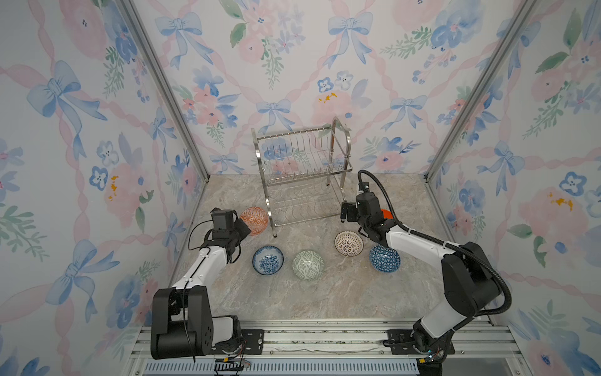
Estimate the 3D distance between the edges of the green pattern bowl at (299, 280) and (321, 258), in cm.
11.5
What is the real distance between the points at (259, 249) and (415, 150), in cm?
86.7
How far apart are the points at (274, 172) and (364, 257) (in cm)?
62.9
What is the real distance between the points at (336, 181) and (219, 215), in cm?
52.0
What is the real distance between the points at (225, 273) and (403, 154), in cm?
97.7
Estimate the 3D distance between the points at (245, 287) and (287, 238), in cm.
25.3
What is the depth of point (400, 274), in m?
0.904
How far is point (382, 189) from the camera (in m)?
0.640
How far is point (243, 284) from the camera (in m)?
0.876
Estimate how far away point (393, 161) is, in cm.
119.3
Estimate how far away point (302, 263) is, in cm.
91.1
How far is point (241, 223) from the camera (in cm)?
81.3
